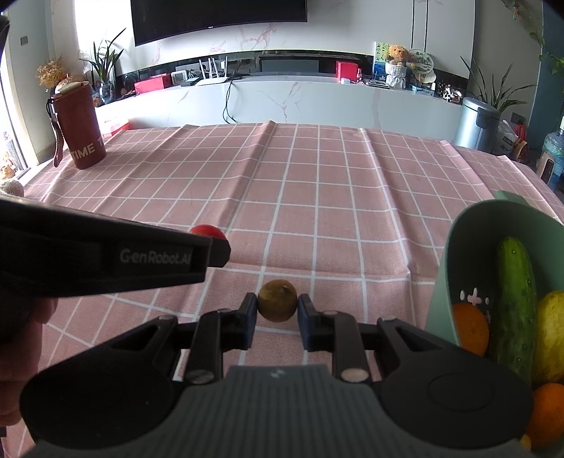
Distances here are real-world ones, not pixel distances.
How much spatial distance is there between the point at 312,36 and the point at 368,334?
180.0cm

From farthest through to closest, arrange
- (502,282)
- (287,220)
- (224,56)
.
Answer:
1. (224,56)
2. (287,220)
3. (502,282)

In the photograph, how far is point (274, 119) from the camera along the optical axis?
1504 mm

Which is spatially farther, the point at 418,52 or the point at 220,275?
the point at 418,52

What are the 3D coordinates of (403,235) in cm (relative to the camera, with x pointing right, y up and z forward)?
(11.2, 0.2, 21.8)

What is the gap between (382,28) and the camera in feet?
3.889

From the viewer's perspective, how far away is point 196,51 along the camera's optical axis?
1428 mm

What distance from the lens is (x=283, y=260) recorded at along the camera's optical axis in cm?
20.8

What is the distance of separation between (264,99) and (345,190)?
1.388 metres

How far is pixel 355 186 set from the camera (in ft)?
0.945

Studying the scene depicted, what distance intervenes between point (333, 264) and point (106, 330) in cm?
18.4

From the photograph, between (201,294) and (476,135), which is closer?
(201,294)

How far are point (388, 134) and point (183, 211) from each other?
1.197 feet

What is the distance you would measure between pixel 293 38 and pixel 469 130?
1.192m

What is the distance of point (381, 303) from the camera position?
0.557 feet

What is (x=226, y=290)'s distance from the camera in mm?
188

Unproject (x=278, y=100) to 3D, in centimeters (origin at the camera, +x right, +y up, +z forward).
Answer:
(0.2, 81.2, 142.0)

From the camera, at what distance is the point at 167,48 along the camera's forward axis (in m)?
1.406

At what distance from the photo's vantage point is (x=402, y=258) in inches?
7.90

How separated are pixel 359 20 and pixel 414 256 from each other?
1733mm

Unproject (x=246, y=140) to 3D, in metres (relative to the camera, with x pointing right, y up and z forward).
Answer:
(-0.049, 0.153, 0.395)

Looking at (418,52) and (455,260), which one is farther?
(418,52)

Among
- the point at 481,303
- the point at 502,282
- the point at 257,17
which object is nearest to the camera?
the point at 502,282
